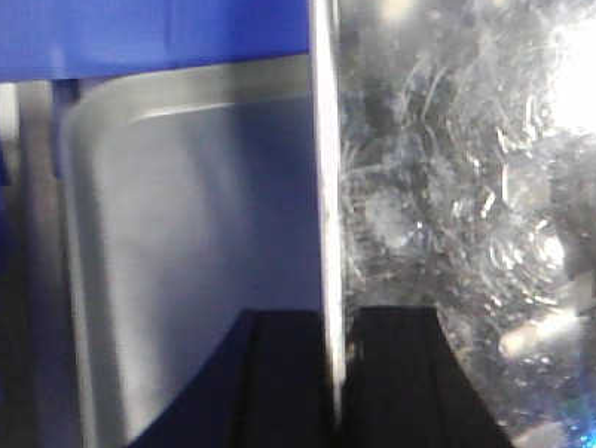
[request] Work out how far the spot at pixel column 443, row 39 is from the camera's viewpoint. [metres] Reply in plain English.
[reply] Looking through the camera, the spot at pixel column 443, row 39 is about 0.157 metres away.
[request] Distance from camera: which is greater, the spot at pixel column 562, row 393 or the spot at pixel column 235, row 366? Reply in plain English.
[reply] Looking at the spot at pixel column 562, row 393 and the spot at pixel column 235, row 366, the one further back is the spot at pixel column 562, row 393.
[request] Which lies at the greater depth: the spot at pixel column 72, row 226 or the spot at pixel column 473, row 285? Reply in plain English.
[reply] In terms of distance to the camera, between the spot at pixel column 72, row 226 and the spot at pixel column 473, row 285 the larger belongs to the spot at pixel column 72, row 226.
[request] Am I right that the spot at pixel column 124, row 258 is closer to the camera than the spot at pixel column 564, row 247, or not?
[reply] no
